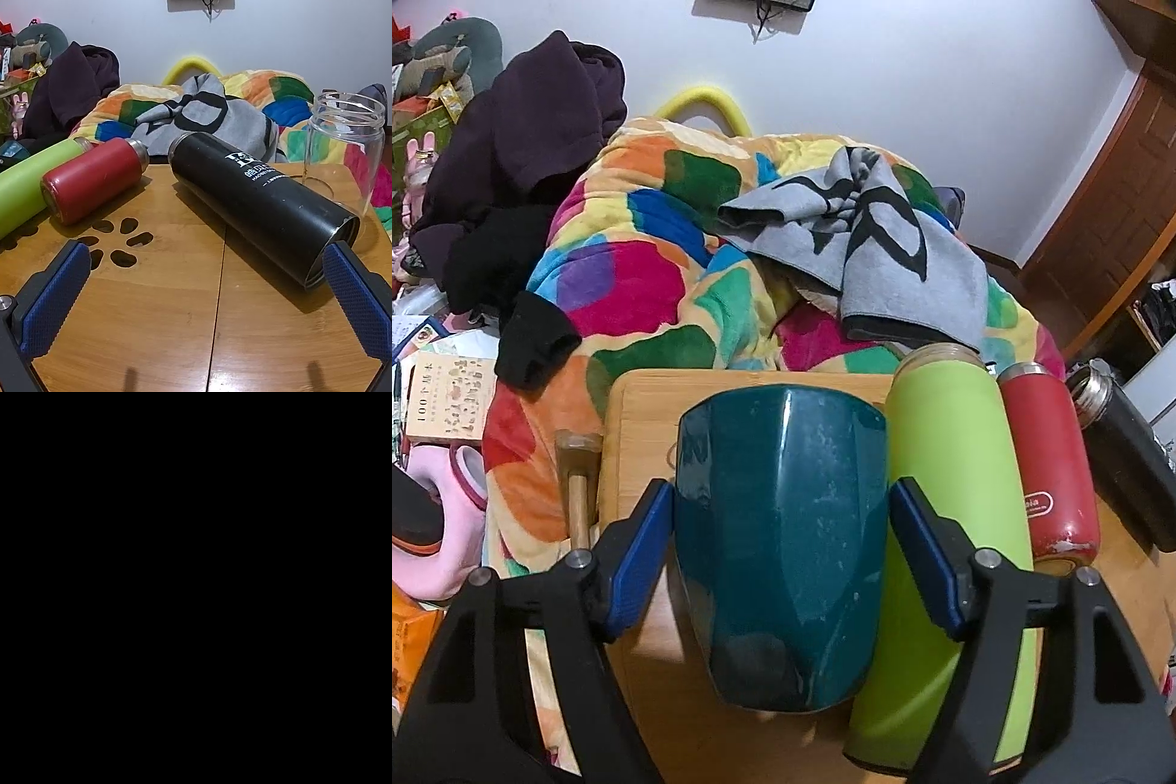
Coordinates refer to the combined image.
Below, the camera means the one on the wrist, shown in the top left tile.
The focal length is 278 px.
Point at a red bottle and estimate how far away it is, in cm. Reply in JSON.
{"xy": [96, 179], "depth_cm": 27.2}
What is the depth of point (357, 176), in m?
0.20
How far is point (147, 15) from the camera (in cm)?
159.6
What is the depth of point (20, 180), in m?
0.26
